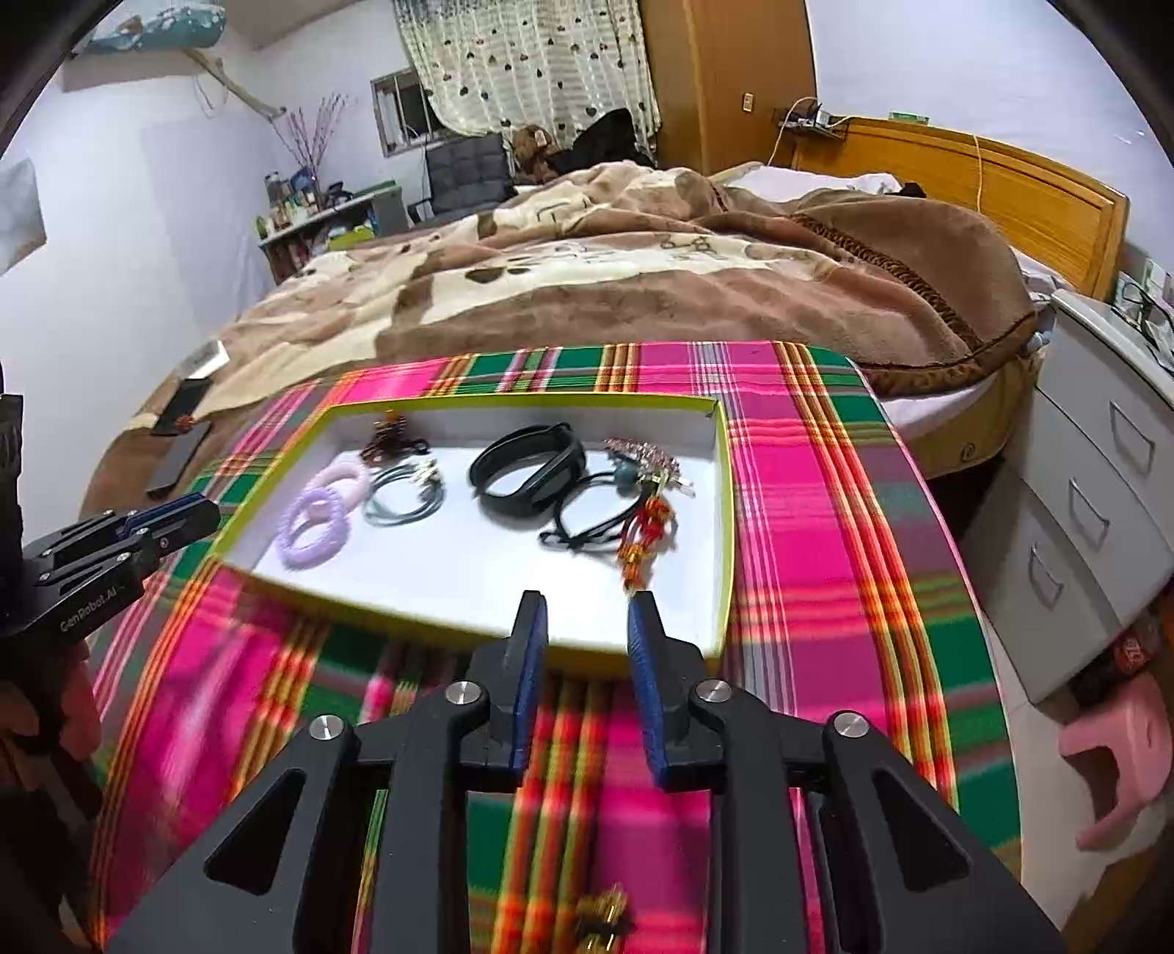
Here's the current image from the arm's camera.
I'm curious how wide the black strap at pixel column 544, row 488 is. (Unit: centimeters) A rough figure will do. 6 centimeters.
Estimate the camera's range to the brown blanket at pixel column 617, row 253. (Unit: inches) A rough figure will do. 30 inches.
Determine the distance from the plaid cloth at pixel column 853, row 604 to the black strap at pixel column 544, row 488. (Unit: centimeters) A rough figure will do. 16 centimeters.
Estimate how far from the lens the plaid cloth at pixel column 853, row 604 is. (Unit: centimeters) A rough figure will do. 17 centimeters.
